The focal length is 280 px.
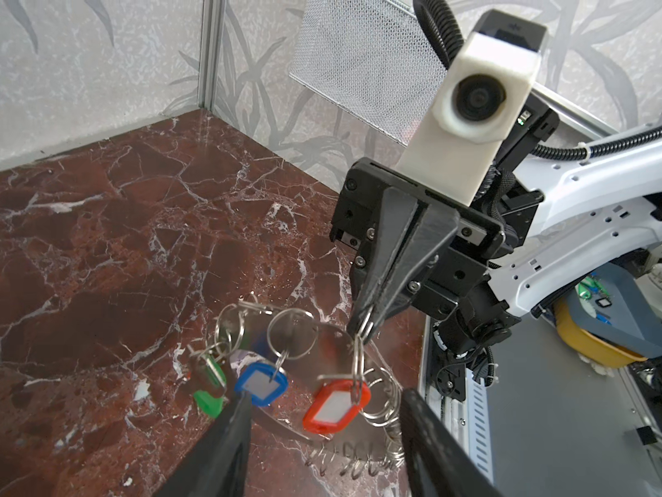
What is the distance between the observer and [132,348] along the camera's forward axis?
333 millimetres

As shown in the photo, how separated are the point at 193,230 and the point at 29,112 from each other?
307mm

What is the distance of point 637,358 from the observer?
618mm

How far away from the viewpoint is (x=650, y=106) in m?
0.514

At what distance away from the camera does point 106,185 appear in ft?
1.519

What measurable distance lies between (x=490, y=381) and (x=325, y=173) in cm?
58.6

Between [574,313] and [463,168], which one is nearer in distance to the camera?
[463,168]

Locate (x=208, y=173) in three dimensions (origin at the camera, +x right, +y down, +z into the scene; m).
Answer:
(-0.260, -0.149, 0.585)

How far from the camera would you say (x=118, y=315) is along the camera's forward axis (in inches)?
13.73

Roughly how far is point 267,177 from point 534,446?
700mm

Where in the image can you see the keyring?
(338,407)

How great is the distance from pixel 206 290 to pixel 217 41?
0.619 m

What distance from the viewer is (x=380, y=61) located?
60.2cm

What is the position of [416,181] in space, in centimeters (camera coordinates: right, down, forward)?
(5.4, -4.0, 18.0)

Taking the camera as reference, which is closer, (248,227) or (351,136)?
(248,227)

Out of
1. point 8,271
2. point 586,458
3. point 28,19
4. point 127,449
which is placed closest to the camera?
point 127,449

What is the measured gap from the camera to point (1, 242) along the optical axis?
1.140ft

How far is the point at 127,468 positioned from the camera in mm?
268
